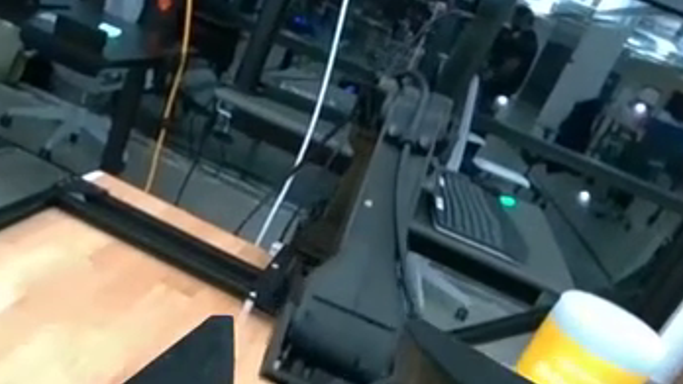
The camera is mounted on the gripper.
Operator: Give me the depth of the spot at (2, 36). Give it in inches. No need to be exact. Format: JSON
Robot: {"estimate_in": 141}
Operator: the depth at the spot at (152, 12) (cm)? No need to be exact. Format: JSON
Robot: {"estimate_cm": 309}
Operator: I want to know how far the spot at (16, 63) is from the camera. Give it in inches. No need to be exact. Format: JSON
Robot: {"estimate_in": 143}
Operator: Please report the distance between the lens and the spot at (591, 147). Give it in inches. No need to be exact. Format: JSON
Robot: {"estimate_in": 152}
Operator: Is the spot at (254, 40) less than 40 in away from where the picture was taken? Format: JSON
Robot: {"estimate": false}
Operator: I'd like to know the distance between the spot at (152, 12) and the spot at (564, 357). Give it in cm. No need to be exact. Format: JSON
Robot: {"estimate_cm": 289}
